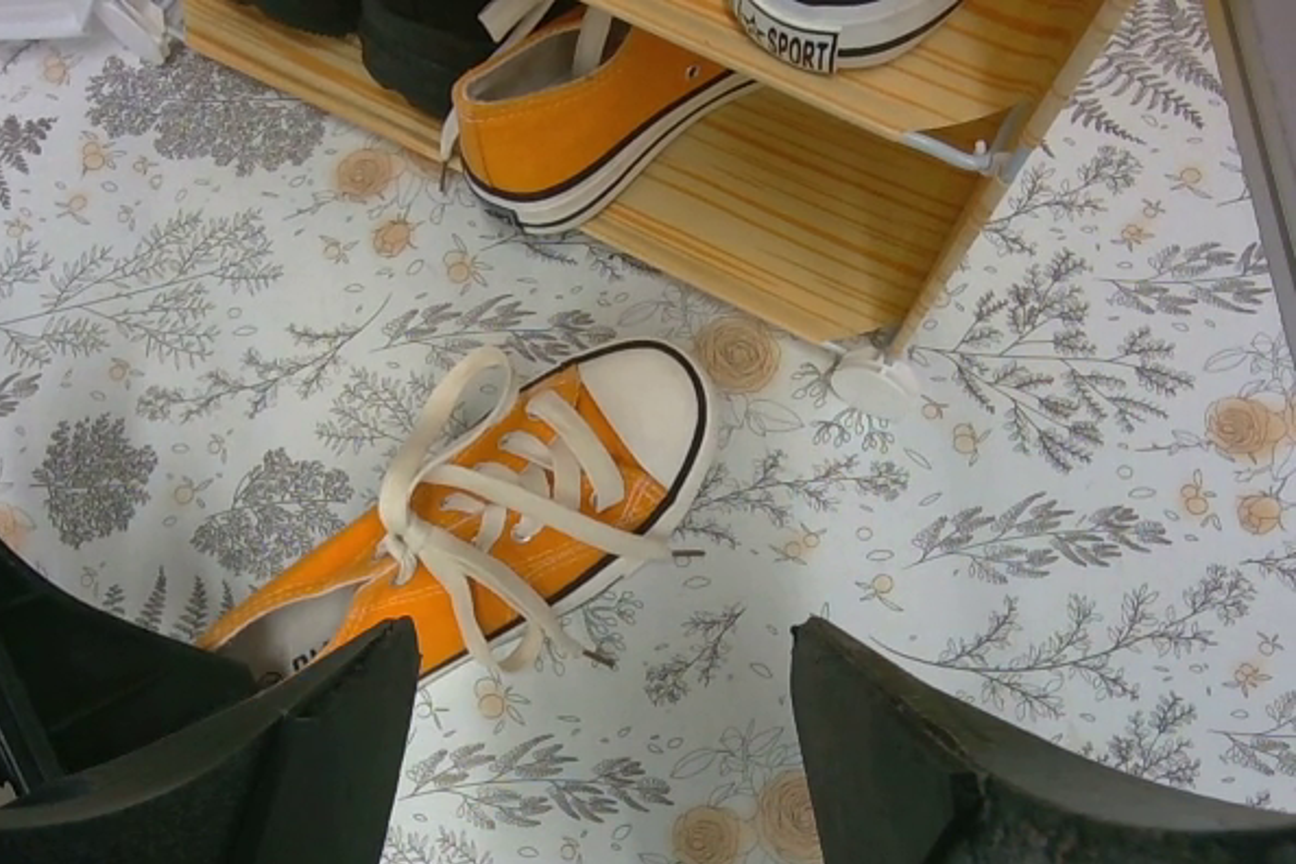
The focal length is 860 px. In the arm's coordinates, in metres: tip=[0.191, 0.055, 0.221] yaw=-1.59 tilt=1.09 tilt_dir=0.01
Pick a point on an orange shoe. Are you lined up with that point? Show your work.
Orange shoe: pixel (494, 533)
Spot straight below the gripper: (639, 686)
Gap right in the picture ≈ -0.052 m
Gap up in the picture ≈ 0.054 m
Picture right, in the arm's axes = (cos(yaw), sin(yaw)) = (cos(-1.59), sin(-1.59)) = (-0.019, -1.000)
Picture up, in the arm's axes = (-sin(yaw), cos(yaw)) = (1.000, -0.019)
Move = gap right * picture right + gap up * picture up = -0.052 * (-0.019, -1.000) + 0.054 * (1.000, -0.019) = (0.055, 0.051) m
Target = tip + move = (0.191, 0.055) + (0.055, 0.051) = (0.246, 0.106) m
Length of the move = sqrt(0.055^2 + 0.051^2) = 0.075 m
Lined up (within 0.02 m)? 0.075 >= 0.02, so no
